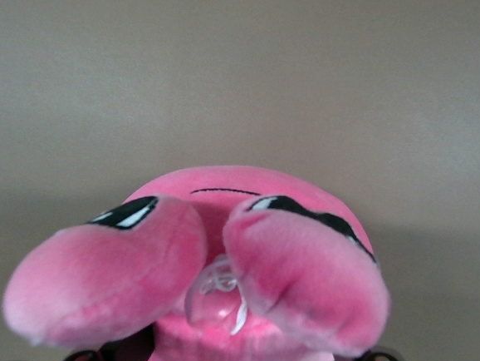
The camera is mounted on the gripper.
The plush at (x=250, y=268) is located 0.08 m from the end effector's fingertips.
